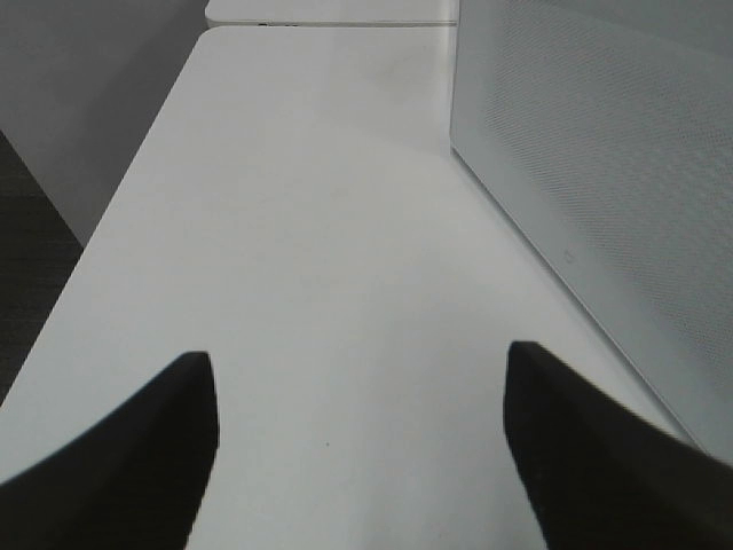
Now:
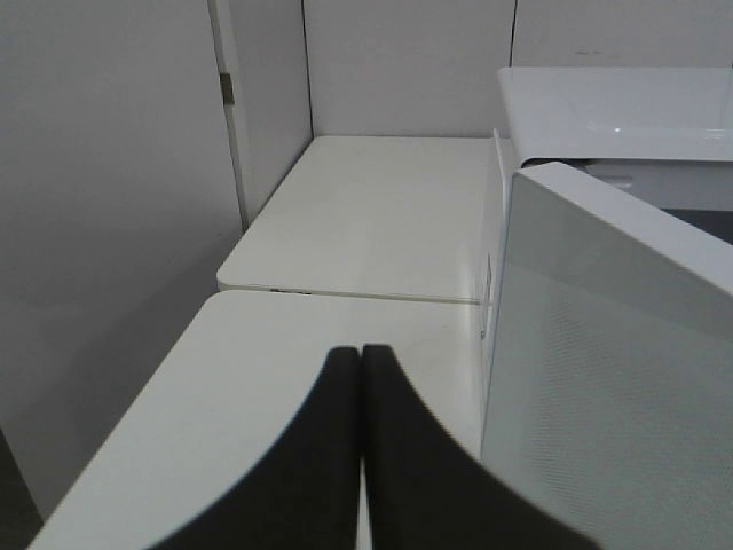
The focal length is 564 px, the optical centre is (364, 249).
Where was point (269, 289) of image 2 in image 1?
[257, 23]
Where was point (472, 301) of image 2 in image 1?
[451, 23]
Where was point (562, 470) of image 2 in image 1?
[505, 117]
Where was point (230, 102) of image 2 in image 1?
out of view
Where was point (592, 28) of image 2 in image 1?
out of view
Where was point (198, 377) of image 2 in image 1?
[205, 100]
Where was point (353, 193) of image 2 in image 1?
out of view
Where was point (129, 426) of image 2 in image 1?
[155, 138]
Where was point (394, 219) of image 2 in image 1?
out of view
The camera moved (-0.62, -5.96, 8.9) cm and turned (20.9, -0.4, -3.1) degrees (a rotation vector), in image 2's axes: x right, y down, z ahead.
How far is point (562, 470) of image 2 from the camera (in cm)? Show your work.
Match in image 1: (505, 117)
Lens distortion: small
With the camera's turn undone = (505, 117) rotated by (-20.9, 0.4, 3.1) degrees = (508, 333)
Shift in y = 333 - 470 = -137 px
Pixels from centre = 333 - 249 = 84 px
Depth = (focal length * move down - pixels from centre * move ahead) / shift = (564 * (-5.96) - 84 * 8.9) / (-137) = (-3361.44 - 747.6) / (-137) = -4109.04 / (-137) = 30.0 cm
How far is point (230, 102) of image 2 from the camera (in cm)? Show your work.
Match in image 1: out of view, so can't triangulate
Depth: about 73.0 cm
